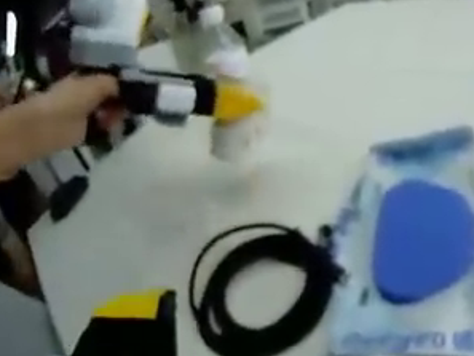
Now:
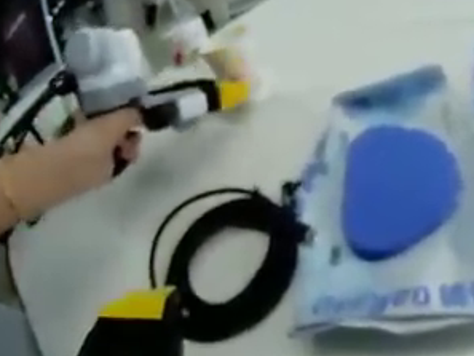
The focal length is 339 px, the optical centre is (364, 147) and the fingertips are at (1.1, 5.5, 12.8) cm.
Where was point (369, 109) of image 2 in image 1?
[402, 161]
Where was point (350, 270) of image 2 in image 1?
[377, 311]
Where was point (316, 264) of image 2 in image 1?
[347, 302]
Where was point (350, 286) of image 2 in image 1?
[376, 325]
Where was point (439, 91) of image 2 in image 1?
[468, 152]
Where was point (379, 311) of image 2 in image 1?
[402, 349]
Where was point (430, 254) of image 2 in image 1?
[447, 303]
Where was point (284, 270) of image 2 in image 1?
[318, 305]
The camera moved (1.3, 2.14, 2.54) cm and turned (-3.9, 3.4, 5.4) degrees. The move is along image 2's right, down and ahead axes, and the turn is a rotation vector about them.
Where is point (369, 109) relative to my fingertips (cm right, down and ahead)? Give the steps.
Match in image 1: (402, 161)
Lens distortion: small
Corrected for the turn = (402, 161) rotated by (3.9, -3.4, -5.4) degrees = (382, 135)
Shift in y = 135 - 109 = 26 px
Pixels from centre = 135 - 147 = -12 px
Depth = (focal length * move down - pixels from centre * move ahead) / shift = (339 * 2.14 - (-12) * 2.54) / 26 = (725.46 - (-30.48)) / 26 = 755.94 / 26 = 29.1 cm
Right of the camera = (x - centre x) * depth / focal length = (369 - 364) * 29.1 / 339 = 0.4 cm
Down from the camera = (y - centre y) * depth / focal length = (109 - 147) * 29.1 / 339 = -3.3 cm
Offset = (right, down, depth) - fingertips = (0.4, -3.3, 29.1) - (1.1, 5.5, 12.8) = (-0.7, -8.8, 16.3) cm
If I closed now, would that point be between the fingertips? no
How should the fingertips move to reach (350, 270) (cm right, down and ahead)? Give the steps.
Match in image 1: (377, 311)
Lens distortion: too large to triangulate
Estimated depth: about 17.5 cm
Right of the camera: about -0.8 cm
Down from the camera: about 6.6 cm
Offset = (right, down, depth) - fingertips = (-0.8, 6.6, 17.5) - (1.1, 5.5, 12.8) = (-1.9, 1.1, 4.7) cm
If I closed now, would that point be between the fingertips? no
